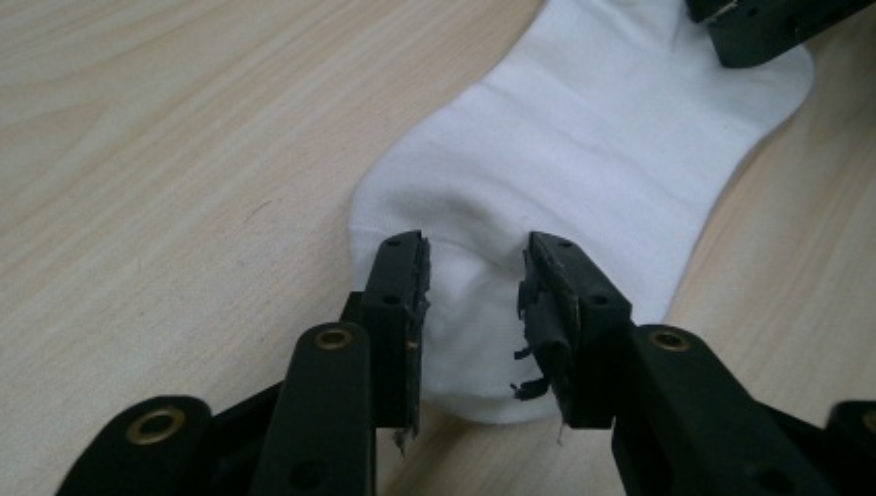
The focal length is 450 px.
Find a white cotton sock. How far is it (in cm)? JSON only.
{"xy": [585, 149], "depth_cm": 13.5}
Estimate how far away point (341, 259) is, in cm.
12.2
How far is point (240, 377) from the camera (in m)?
0.11
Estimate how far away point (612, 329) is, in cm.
7.2
